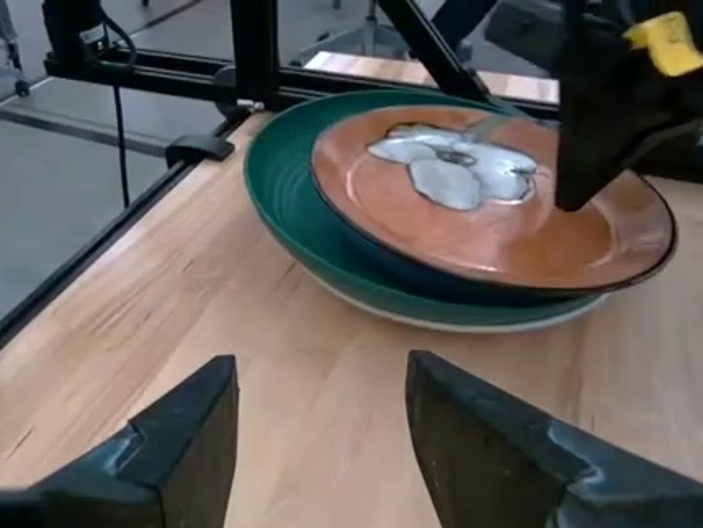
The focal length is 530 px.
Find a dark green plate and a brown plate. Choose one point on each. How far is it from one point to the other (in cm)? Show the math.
Dark green plate: pixel (304, 226), depth ≈ 34.4 cm
Brown plate: pixel (494, 236), depth ≈ 30.9 cm
Offset across the image ≈ 10.9 cm
Depth offset = 34.4 - 30.9 = 3.5 cm
Distance = √(offset across the image² + depth offset²) = √(10.9² + 3.5²) = 11.4 cm
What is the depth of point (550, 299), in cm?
26.6
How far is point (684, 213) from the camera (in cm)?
39.1
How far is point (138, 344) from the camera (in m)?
0.312
